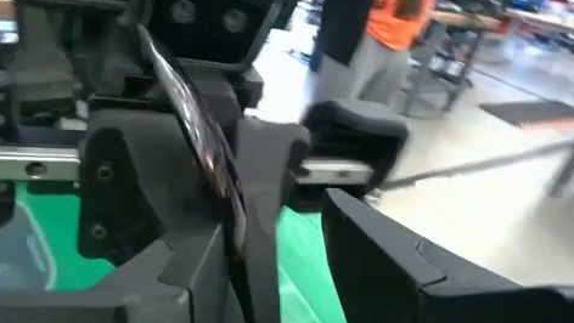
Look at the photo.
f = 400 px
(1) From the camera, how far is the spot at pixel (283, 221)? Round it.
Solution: 54 cm
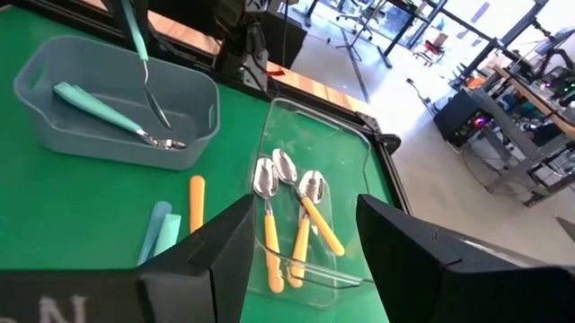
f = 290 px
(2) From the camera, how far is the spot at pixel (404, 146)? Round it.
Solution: 271 cm
